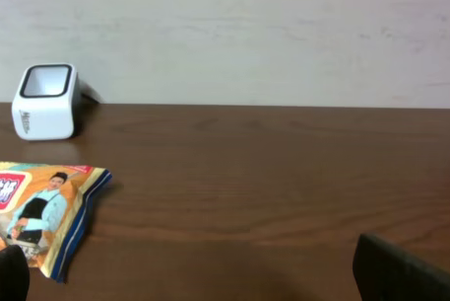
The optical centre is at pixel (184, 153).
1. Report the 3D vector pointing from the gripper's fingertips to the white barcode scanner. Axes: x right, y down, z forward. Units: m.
[-0.200, -0.115, 0.373]
